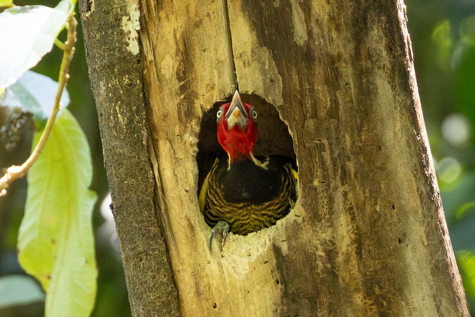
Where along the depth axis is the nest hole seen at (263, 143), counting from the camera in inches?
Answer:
approx. 26.4 inches
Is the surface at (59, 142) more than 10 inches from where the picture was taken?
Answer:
yep
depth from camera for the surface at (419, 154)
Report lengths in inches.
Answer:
approx. 18.3 inches
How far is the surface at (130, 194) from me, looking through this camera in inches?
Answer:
approx. 18.8 inches
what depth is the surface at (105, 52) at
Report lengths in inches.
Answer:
approx. 18.7 inches
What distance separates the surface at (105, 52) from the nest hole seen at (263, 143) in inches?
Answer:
approx. 9.1 inches
